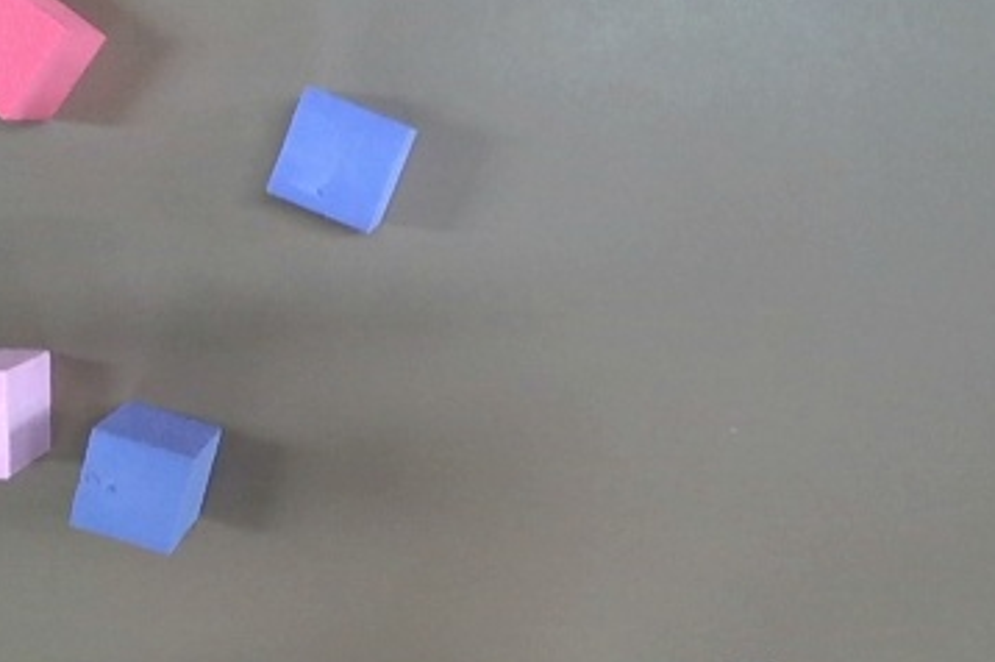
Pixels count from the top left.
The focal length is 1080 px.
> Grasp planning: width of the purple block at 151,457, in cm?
roughly 6.8 cm
